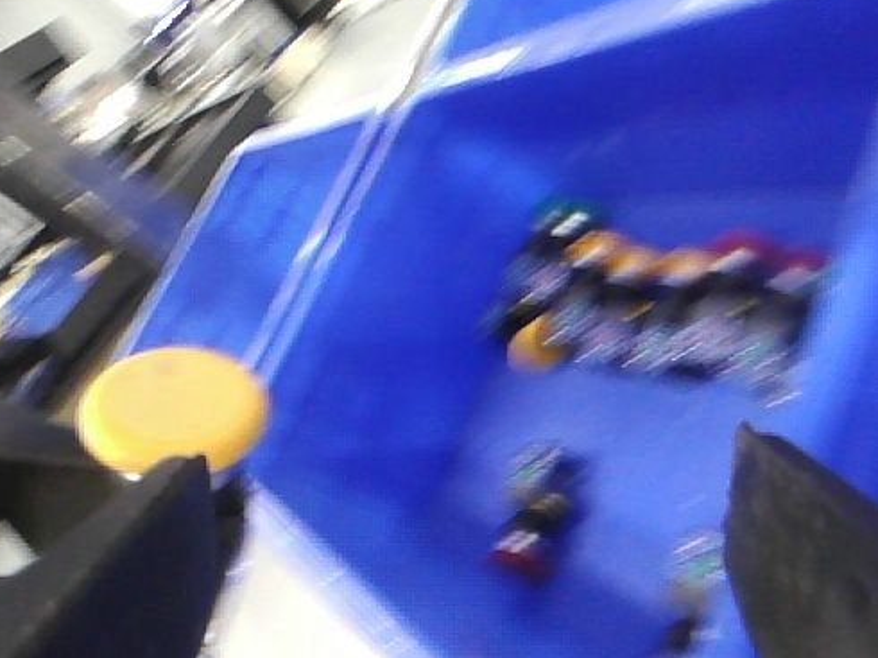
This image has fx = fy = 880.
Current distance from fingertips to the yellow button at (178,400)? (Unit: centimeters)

10.5

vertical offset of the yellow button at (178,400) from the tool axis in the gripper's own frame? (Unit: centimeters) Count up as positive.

-2.7

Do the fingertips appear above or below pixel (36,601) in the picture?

above

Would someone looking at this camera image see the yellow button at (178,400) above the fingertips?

yes

